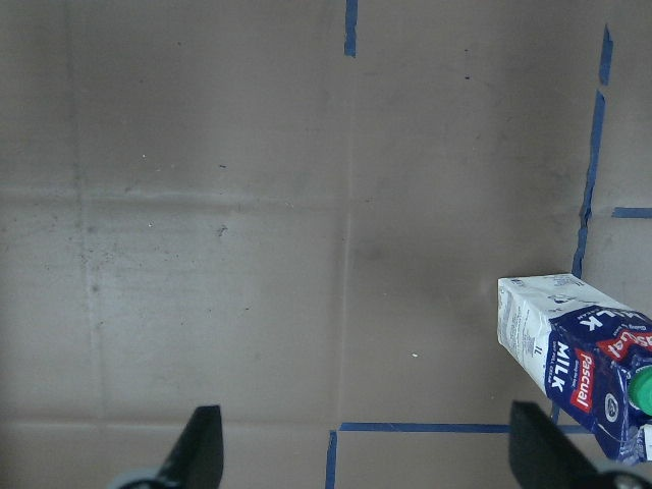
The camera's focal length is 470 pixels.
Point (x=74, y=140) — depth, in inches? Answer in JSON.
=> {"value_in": 17.0}
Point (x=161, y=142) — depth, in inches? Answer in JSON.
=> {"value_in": 17.1}
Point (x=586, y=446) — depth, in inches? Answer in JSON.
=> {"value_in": 20.3}
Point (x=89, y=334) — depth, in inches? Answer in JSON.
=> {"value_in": 18.6}
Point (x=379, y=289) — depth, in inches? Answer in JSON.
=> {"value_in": 18.6}
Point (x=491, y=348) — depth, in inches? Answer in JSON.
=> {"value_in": 19.2}
